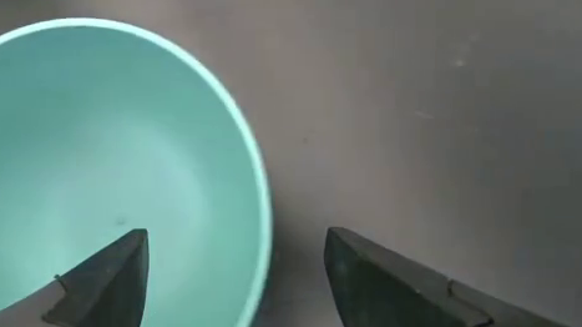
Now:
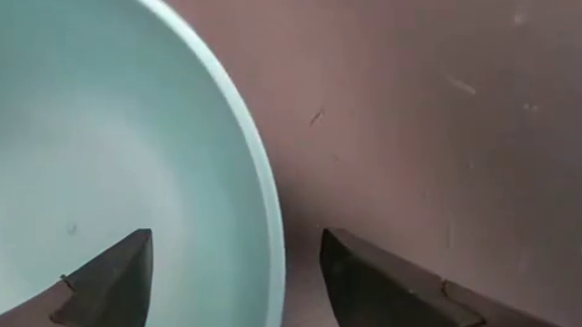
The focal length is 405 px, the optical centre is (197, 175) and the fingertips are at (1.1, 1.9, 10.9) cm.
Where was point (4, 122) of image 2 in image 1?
[79, 142]
